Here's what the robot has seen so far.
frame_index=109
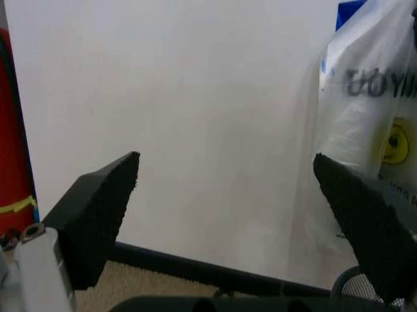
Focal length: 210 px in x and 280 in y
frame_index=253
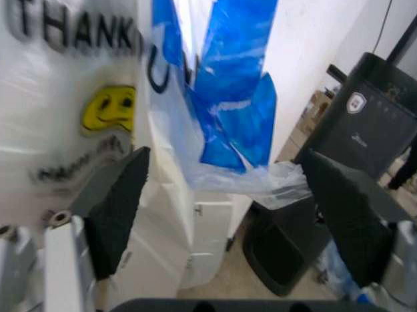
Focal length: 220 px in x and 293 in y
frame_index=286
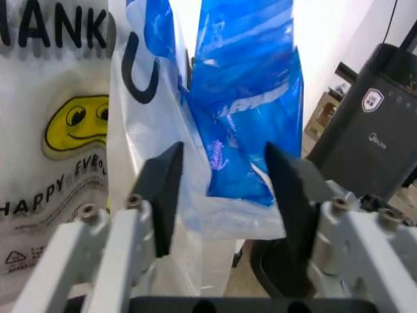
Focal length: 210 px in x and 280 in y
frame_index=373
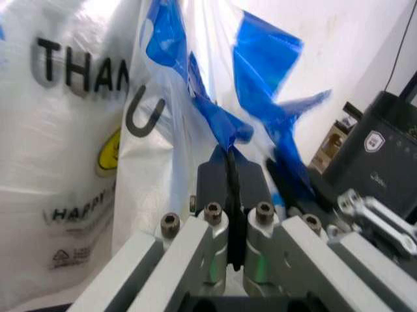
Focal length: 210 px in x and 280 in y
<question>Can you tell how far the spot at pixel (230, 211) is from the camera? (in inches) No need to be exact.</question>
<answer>4 inches</answer>
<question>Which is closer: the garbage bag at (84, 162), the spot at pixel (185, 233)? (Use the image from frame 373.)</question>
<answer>the spot at pixel (185, 233)</answer>
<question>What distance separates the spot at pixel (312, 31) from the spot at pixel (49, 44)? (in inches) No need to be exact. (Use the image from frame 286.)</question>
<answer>16 inches</answer>
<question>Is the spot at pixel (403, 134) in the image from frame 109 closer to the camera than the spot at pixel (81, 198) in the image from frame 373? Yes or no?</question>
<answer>no</answer>
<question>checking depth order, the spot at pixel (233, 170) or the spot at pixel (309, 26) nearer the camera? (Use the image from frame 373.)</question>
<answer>the spot at pixel (233, 170)</answer>
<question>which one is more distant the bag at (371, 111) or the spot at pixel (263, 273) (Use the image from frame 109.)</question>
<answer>the spot at pixel (263, 273)</answer>
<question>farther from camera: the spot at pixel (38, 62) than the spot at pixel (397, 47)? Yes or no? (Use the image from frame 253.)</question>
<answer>no</answer>
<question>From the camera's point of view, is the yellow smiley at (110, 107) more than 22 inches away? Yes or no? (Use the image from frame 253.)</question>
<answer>no</answer>
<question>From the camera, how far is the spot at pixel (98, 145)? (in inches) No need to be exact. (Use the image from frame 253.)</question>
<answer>13 inches</answer>
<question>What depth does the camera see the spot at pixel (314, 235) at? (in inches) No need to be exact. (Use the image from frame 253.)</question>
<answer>27 inches</answer>
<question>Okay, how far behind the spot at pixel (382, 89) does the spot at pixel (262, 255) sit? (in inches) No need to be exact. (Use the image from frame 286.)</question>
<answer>9 inches</answer>
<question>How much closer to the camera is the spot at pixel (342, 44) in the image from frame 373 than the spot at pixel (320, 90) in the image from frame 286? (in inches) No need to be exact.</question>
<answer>3 inches</answer>
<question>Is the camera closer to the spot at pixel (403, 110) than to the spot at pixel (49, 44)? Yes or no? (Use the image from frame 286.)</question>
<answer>no</answer>
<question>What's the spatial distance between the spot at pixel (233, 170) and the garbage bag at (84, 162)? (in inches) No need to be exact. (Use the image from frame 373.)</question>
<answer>8 inches</answer>
